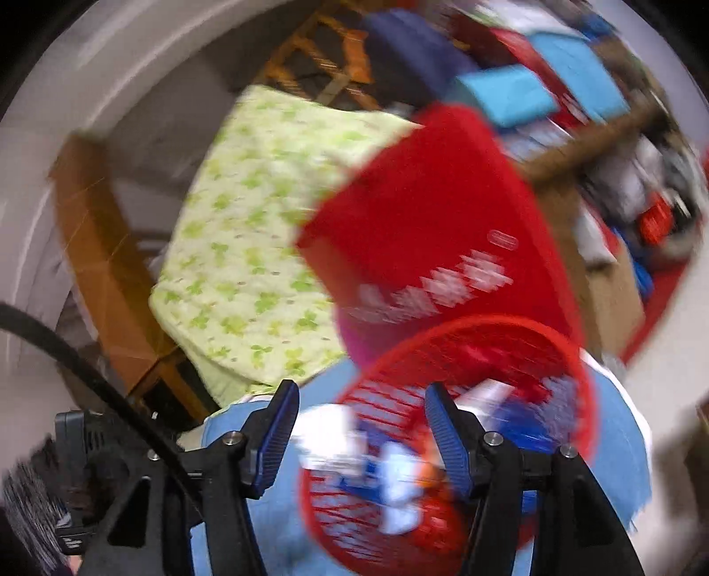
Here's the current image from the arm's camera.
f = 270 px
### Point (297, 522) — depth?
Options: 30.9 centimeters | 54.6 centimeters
30.9 centimeters

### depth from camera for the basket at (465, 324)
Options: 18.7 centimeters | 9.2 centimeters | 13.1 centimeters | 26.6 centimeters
26.6 centimeters

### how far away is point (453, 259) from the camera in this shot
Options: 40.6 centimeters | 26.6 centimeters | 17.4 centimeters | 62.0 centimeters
26.6 centimeters

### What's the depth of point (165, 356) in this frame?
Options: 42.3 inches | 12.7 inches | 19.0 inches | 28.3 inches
42.3 inches

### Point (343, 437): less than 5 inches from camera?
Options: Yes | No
No

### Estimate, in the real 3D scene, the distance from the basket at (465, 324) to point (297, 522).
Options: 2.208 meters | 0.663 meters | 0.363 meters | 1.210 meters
0.363 meters

